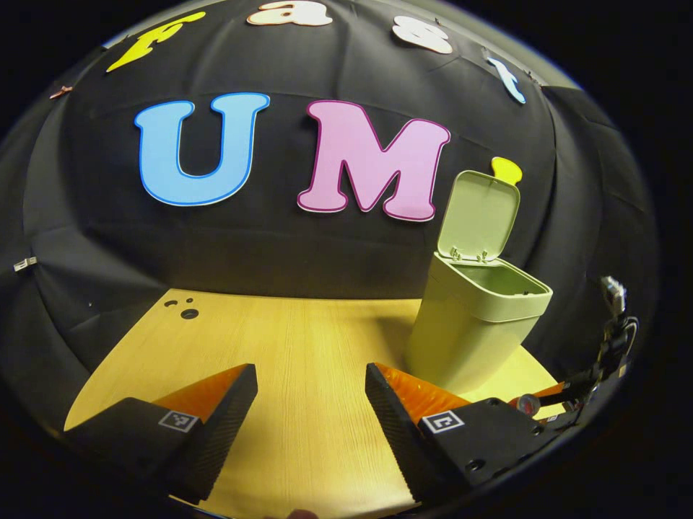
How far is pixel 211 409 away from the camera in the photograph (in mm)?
69

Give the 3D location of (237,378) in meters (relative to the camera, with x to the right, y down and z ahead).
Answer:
(-0.060, 0.079, 0.106)

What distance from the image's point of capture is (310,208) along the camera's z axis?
50.7cm

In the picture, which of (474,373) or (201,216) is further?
(201,216)

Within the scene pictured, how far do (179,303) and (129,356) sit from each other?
0.839 feet

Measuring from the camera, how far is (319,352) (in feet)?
1.533

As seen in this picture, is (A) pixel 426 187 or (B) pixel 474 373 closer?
(B) pixel 474 373

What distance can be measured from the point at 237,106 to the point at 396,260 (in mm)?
585

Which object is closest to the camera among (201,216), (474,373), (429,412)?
(429,412)

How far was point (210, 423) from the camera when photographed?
58mm

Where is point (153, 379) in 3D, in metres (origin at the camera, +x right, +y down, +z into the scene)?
(-0.354, 0.263, 0.262)

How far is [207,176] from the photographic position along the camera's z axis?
1.308ft

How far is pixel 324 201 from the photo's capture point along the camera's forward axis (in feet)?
1.656

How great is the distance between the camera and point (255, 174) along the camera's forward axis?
436 millimetres

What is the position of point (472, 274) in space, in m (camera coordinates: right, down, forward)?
(0.284, 0.035, 0.463)

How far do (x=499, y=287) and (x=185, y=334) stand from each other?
0.735 meters

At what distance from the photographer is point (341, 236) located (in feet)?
1.851

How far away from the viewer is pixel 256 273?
579mm

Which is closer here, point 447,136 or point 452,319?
point 452,319

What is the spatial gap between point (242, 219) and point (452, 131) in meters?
0.592

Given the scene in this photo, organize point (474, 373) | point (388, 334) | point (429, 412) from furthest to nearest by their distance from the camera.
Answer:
point (388, 334) → point (474, 373) → point (429, 412)

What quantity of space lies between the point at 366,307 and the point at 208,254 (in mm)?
481

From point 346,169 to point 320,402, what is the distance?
534mm
